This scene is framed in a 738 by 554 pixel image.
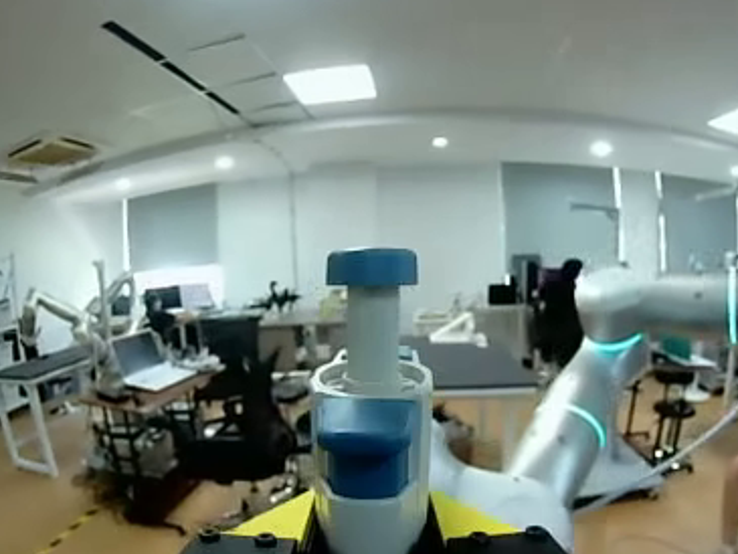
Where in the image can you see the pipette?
[369, 415]

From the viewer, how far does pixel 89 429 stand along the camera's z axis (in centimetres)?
295.4

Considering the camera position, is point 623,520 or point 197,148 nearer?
point 623,520

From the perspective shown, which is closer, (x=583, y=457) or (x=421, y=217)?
(x=583, y=457)

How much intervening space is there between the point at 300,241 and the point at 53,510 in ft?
13.614

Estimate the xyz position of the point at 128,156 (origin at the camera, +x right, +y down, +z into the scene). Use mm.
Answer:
(-2445, -1313, 3815)

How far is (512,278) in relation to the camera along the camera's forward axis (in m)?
5.124

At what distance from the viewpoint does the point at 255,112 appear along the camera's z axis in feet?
11.184

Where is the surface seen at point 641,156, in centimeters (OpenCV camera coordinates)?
(321.8, -154.4, 425.3)

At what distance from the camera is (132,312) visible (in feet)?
9.627

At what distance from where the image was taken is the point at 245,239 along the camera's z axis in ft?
17.935

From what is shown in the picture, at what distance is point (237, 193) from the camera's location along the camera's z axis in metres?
5.460

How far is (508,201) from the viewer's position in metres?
5.176

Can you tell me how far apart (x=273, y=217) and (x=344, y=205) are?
0.928 m

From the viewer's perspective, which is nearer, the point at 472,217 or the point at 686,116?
the point at 686,116

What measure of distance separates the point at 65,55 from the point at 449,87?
2.683 m

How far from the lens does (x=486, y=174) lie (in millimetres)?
5171

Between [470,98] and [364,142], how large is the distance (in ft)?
4.360
